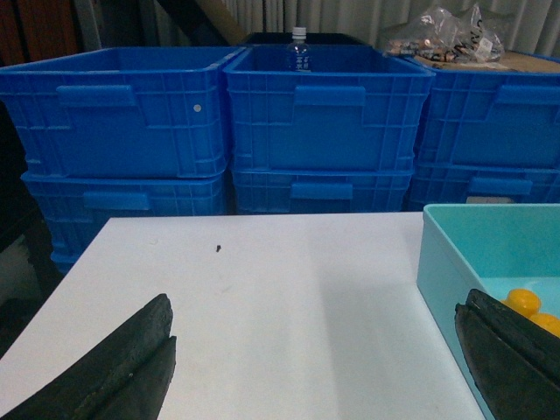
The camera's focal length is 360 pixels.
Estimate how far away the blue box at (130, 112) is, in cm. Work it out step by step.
Physical size ≈ 31.2 cm
Edges: (9, 112), (228, 112)
Size in the image = 228 - 9 = 219 px
Distance = focal length × physical size / size in the image = 360 × 31.2 / 219 = 51.3 cm
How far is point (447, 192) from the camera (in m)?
0.66
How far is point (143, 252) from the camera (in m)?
0.49
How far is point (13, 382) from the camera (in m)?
0.32
